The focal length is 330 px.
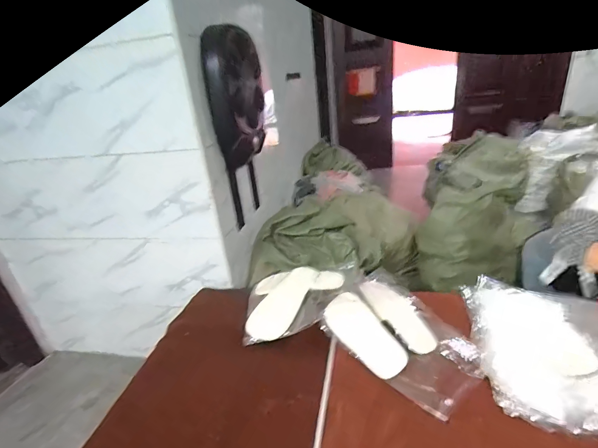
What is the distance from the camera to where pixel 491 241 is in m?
1.664

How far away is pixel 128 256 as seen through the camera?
168.7cm

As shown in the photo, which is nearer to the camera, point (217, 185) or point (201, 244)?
point (217, 185)

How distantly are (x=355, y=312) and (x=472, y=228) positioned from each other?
3.602 feet

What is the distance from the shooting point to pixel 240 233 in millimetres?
1635

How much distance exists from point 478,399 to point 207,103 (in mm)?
1298

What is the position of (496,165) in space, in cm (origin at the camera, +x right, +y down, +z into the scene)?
(147.8, -43.7, 246.9)

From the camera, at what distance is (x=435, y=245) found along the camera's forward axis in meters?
1.780

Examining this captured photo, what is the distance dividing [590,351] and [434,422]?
405mm

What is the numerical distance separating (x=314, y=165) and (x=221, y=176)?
4.459ft

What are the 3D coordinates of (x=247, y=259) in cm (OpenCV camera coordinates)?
(-26.3, 18.0, 169.7)

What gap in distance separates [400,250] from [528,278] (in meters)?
0.717

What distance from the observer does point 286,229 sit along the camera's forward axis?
5.762ft

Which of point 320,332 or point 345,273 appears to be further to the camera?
point 345,273

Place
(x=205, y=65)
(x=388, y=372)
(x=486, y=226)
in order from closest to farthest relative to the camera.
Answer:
(x=388, y=372)
(x=205, y=65)
(x=486, y=226)

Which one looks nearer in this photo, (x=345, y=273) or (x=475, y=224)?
(x=345, y=273)

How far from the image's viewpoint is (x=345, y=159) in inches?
111.28

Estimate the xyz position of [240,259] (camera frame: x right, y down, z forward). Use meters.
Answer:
(-0.289, 0.174, 1.619)

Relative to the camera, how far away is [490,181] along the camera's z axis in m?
2.469

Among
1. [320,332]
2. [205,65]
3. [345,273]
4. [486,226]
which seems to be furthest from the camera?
[486,226]

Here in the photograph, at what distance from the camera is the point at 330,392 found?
0.721m

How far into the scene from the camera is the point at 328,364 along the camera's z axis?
790 millimetres

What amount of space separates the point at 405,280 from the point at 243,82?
1.461 metres
